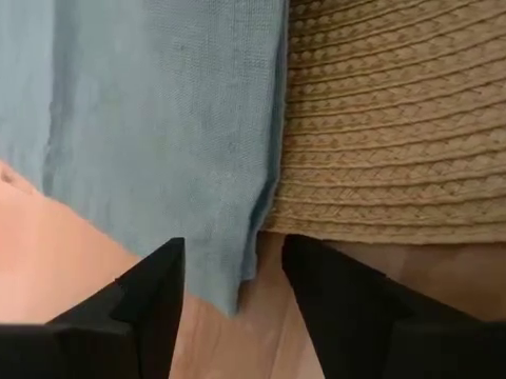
Q1. The fabric @ (114, 93) — how far ahead of the fingertips along the approach axis in cm? Roughly is fine. Return JSON.
A1. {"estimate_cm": 7}

Q2. The fabric @ (114, 93): does the gripper go up or down in its camera picture to point straight at it? Return JSON.
A2. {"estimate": "up"}

Q3. Which way is the fabric @ (114, 93), left or right of the gripper jaws? Return JSON.
A3. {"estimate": "left"}

